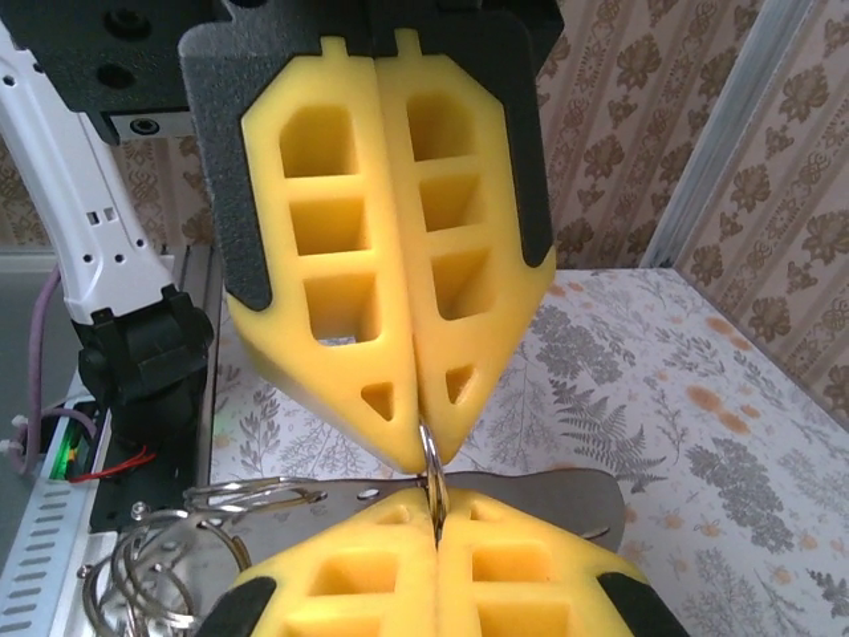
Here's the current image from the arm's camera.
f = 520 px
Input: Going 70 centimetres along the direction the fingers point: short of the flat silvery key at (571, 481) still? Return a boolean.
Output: False
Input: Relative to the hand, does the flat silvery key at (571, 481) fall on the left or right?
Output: Right
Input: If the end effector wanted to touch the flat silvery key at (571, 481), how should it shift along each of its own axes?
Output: 13.7 centimetres to the right, 27.7 centimetres down, 31.0 centimetres forward
